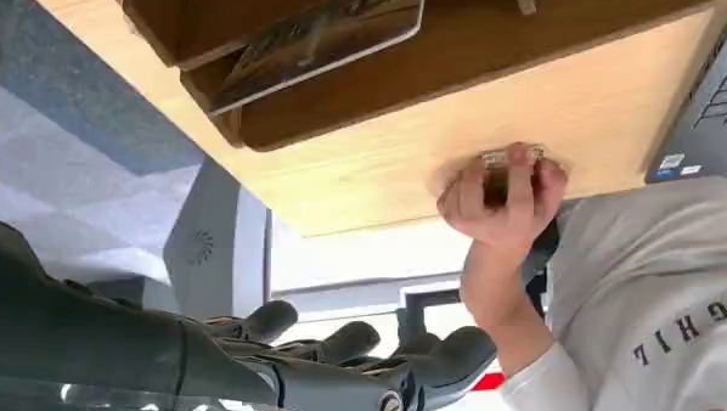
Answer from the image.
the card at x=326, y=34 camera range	0.126 metres
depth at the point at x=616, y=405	0.742 metres
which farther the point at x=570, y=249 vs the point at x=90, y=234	the point at x=90, y=234
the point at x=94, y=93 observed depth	1.448 metres
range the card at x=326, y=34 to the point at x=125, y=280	3.057 metres
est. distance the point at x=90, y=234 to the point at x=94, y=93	1.049 metres
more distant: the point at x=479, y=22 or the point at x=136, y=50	the point at x=136, y=50
